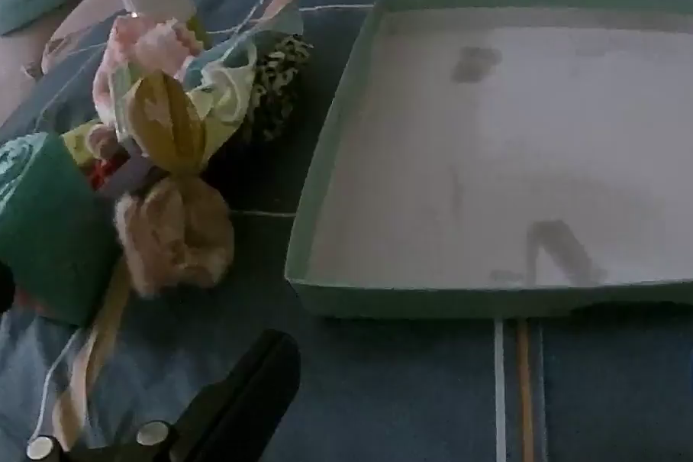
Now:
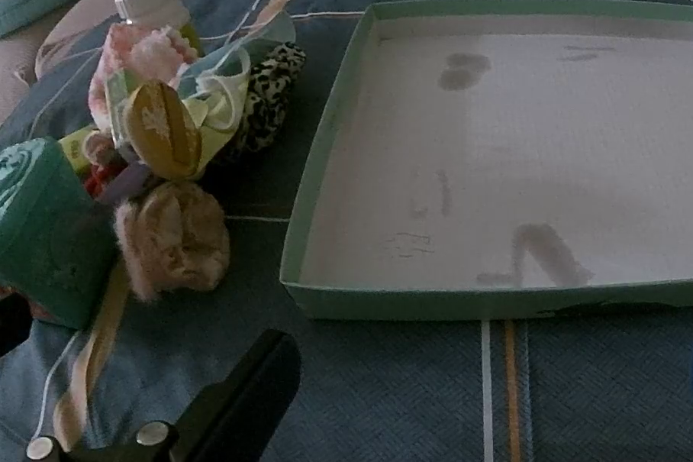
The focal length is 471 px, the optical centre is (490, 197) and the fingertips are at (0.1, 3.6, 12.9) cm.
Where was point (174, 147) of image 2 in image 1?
[177, 139]
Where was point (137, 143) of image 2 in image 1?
[139, 135]
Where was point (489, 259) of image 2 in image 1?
[502, 256]
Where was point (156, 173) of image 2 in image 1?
[159, 166]
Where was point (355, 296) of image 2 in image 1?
[363, 294]
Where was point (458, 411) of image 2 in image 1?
[469, 414]
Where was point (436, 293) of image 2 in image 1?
[447, 291]
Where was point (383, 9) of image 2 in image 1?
[393, 1]
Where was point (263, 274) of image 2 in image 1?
[268, 271]
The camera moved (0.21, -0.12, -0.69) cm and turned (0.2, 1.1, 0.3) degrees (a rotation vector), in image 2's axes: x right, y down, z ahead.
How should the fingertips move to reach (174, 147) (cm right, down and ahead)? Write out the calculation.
In image 1: (177, 139)
Lens distortion: too large to triangulate
Depth by eye ≈ 17.4 cm
Right of the camera ≈ -14.1 cm
Down from the camera ≈ -2.2 cm
Offset = (right, down, depth) − fingertips = (-14.1, -2.2, 17.4) − (0.1, 3.6, 12.9) = (-14.2, -5.8, 4.5) cm
Between the fingers? no
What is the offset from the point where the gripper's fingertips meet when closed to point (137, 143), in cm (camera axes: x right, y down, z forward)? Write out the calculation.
In image 1: (139, 135)
Lens distortion: too large to triangulate
Depth by eye ≈ 15.9 cm
Right of the camera ≈ -15.1 cm
Down from the camera ≈ -2.3 cm
Offset = (right, down, depth) − fingertips = (-15.1, -2.3, 15.9) − (0.1, 3.6, 12.9) = (-15.2, -5.9, 3.0) cm
Between the fingers? no
